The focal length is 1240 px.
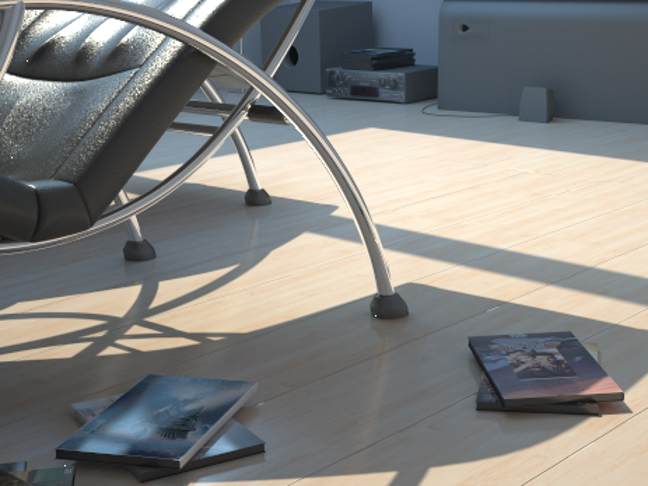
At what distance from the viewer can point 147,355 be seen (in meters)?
2.27

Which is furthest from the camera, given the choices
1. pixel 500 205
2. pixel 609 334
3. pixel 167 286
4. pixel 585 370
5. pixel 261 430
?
pixel 500 205

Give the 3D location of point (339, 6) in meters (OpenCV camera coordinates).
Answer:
(0.07, -1.16, 6.00)

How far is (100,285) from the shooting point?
8.98 ft

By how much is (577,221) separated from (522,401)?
135cm

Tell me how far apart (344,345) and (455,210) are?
1.16 m

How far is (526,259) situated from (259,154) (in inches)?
66.5

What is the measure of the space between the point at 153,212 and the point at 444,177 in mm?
934

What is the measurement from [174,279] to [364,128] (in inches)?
88.3

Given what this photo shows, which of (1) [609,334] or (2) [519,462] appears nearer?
(2) [519,462]

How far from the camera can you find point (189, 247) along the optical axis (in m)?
3.05

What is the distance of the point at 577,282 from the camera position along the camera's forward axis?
2639mm

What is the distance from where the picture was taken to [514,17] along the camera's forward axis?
5.06 m

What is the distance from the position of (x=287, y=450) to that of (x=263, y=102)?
13.2ft

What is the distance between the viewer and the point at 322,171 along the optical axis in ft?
13.1

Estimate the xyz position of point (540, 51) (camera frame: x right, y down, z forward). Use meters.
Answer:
(0.89, -0.78, 5.01)

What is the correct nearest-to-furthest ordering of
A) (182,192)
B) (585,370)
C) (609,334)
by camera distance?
(585,370), (609,334), (182,192)

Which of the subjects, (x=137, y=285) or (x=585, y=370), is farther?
(x=137, y=285)

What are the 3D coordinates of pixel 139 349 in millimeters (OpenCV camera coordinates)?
(-335, 191, 2300)

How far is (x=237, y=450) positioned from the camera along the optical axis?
180 centimetres

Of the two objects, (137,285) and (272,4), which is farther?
(137,285)

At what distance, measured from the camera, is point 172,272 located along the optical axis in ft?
9.26

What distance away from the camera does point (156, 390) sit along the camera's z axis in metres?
2.01
